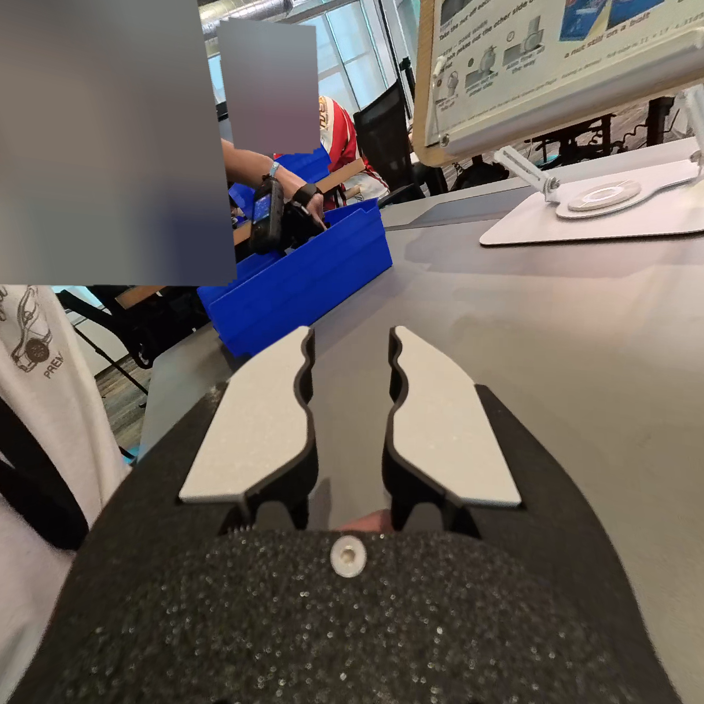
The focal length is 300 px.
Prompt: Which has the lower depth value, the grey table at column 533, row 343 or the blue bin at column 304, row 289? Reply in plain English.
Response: The closer one is the grey table.

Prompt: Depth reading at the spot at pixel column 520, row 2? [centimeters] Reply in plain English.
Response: The depth is 25.0 cm.

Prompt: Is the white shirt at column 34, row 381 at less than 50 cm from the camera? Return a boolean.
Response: true

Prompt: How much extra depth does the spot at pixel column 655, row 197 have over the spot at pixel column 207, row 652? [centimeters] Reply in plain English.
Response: It's 25.4 cm farther away.

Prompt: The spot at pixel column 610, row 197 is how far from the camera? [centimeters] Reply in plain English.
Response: It's 31.8 cm away.

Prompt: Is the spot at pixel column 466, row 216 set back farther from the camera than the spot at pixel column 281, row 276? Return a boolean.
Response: true

